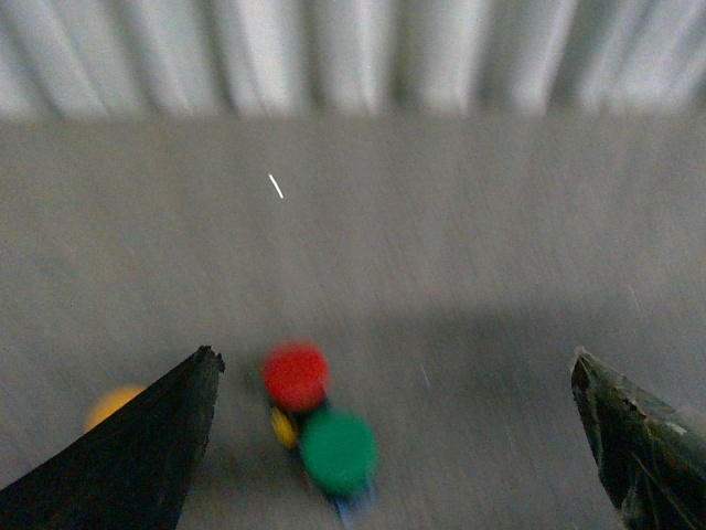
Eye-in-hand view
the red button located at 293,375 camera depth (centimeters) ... 25.2
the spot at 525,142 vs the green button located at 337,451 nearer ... green button located at 337,451
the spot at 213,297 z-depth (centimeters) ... 40.1
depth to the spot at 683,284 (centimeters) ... 39.5
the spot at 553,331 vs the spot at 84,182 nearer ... spot at 553,331
